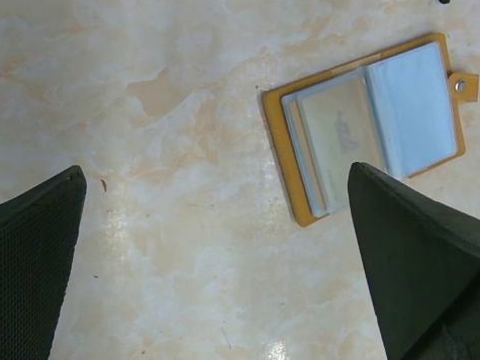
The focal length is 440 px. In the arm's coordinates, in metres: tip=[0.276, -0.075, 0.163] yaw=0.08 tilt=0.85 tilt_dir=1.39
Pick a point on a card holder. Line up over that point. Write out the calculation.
Card holder: at (371, 111)
Going straight down, the gripper lands at: (157, 135)
Offset right in the picture: about 0.159 m
Offset up in the picture: about 0.014 m
Picture right, in the arm's axes = (cos(yaw), sin(yaw)) = (cos(0.08), sin(0.08)) = (0.997, 0.080)
Picture up, in the arm's axes = (-sin(yaw), cos(yaw)) = (-0.080, 0.997)
Move = offset right * picture right + offset up * picture up = 0.159 * (0.997, 0.080) + 0.014 * (-0.080, 0.997) = (0.157, 0.027) m
New position = tip + move = (0.276, -0.075) + (0.157, 0.027) = (0.433, -0.048) m
Length of the move = sqrt(0.157^2 + 0.027^2) = 0.159 m
Already lined up (within 0.02 m)? 0.159 >= 0.02, so no
